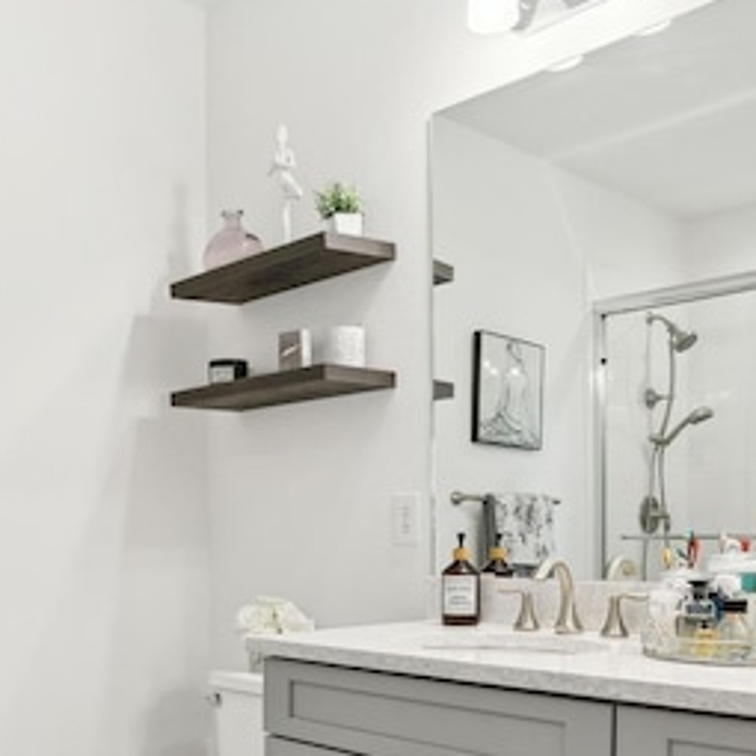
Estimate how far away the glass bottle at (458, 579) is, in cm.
222.9
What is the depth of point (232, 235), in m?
2.63
